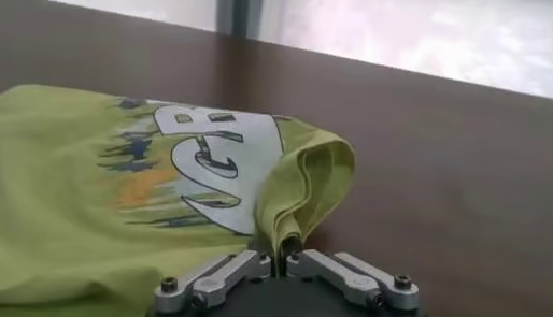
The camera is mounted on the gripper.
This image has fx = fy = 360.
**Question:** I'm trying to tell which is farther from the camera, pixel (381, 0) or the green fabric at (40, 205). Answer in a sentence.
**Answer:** Pixel (381, 0) lies farther out.

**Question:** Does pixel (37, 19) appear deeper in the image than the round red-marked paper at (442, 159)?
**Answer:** I can't spot any round red-marked paper.

